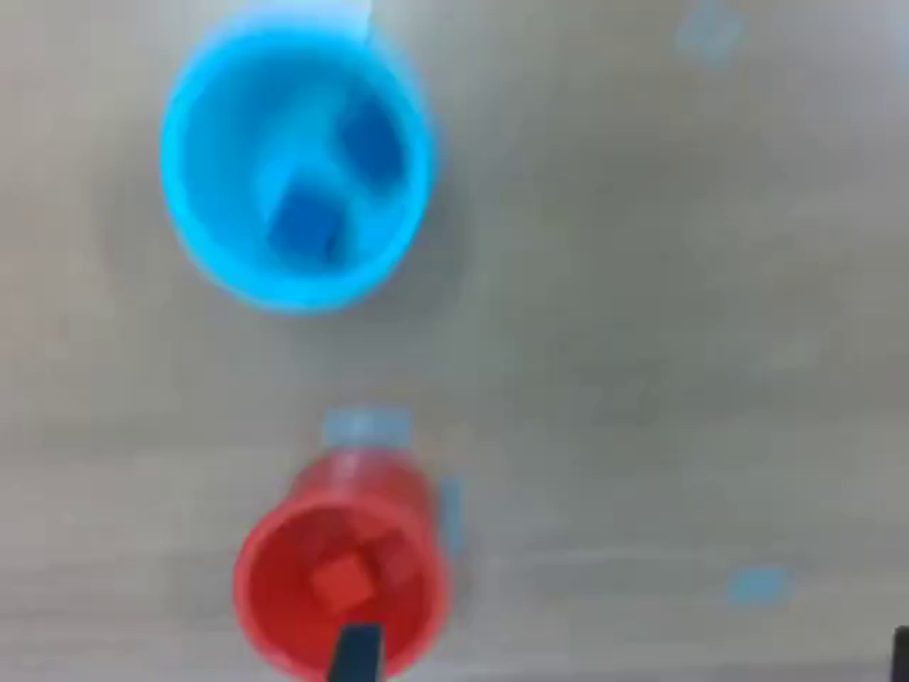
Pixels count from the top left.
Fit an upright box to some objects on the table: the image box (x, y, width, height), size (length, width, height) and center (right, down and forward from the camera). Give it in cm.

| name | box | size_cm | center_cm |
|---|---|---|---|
| blue cup | [162, 17, 273, 297] | [10.5, 9.7, 7.5] | [-5.9, -7.4, 36.1] |

